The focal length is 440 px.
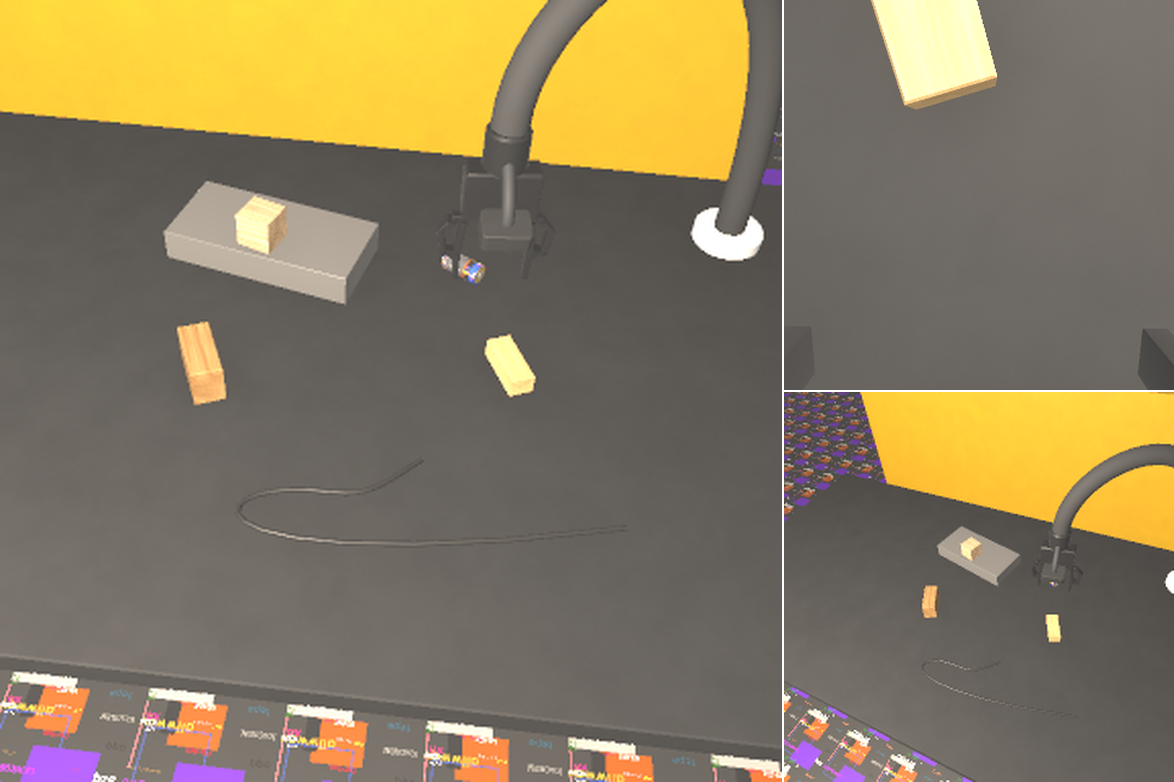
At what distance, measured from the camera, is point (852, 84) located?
6.04 inches

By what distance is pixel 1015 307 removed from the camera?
0.16 metres

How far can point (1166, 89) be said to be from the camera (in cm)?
15.2

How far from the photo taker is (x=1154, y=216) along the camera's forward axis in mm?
157

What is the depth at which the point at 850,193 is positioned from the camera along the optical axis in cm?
15.8

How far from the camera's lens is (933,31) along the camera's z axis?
0.418 ft

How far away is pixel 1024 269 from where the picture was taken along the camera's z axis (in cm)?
16.1
